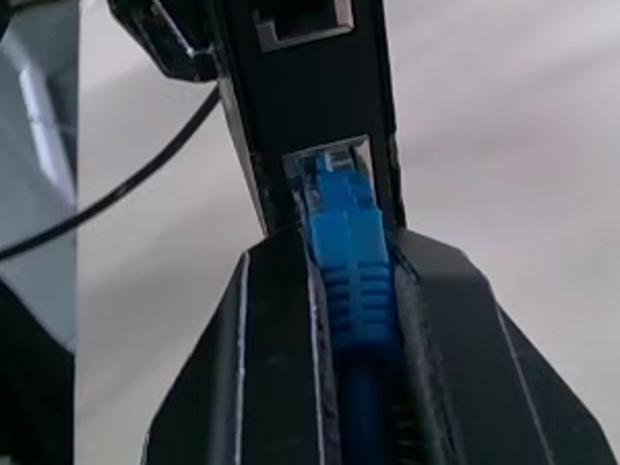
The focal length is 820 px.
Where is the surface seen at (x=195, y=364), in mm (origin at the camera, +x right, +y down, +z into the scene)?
(-10, 11, 71)

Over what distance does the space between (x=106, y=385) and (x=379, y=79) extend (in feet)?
0.754

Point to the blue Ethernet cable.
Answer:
(352,277)

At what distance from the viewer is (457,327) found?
2.83 inches

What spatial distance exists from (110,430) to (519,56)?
0.222 meters

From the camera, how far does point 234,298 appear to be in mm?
76

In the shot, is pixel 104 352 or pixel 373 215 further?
pixel 104 352

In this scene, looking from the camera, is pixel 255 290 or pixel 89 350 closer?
pixel 255 290

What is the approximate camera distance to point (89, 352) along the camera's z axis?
1.057ft

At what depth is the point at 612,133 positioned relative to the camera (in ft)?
0.969

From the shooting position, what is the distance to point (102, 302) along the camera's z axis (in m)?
0.336

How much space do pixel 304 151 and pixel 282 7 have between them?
0.021 m

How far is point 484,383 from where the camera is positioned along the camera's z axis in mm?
67

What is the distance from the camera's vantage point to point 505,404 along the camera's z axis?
0.065 m

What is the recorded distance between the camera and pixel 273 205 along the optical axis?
0.119 meters

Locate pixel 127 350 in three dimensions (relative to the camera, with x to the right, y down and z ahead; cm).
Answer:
(-7.1, 4.6, 31.5)
